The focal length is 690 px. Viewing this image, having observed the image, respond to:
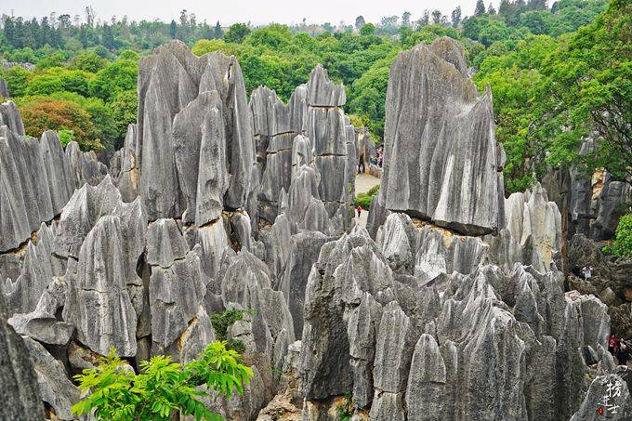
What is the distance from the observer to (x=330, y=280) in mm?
11773

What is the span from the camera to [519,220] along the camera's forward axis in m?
20.5

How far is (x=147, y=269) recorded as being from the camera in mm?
14977

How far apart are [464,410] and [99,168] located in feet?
84.5

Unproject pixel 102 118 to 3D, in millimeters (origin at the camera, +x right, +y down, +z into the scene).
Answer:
(-13809, -5957, 44656)

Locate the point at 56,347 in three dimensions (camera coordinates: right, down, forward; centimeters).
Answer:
(-498, 262, 1322)

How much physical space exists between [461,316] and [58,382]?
23.1ft

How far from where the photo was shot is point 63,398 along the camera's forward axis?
1195 cm

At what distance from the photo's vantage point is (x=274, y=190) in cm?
3006

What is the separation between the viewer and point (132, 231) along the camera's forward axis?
14336 mm

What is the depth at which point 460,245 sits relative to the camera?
15.6 metres

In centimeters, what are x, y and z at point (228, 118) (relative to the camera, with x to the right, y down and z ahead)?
(-271, -284, 2128)

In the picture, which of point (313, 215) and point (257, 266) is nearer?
point (257, 266)

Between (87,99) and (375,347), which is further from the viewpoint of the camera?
(87,99)

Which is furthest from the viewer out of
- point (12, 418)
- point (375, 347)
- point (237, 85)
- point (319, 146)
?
point (319, 146)

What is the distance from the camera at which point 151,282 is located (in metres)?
14.6

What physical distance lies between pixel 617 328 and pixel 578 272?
477 centimetres

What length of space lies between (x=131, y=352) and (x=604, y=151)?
16.7 m

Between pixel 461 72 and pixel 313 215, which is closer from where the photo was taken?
pixel 461 72

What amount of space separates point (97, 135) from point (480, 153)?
33.0 metres

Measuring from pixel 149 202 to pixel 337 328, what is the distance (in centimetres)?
975

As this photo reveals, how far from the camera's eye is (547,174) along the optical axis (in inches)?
1068

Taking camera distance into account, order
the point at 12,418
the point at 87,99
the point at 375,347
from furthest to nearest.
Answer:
the point at 87,99 → the point at 375,347 → the point at 12,418
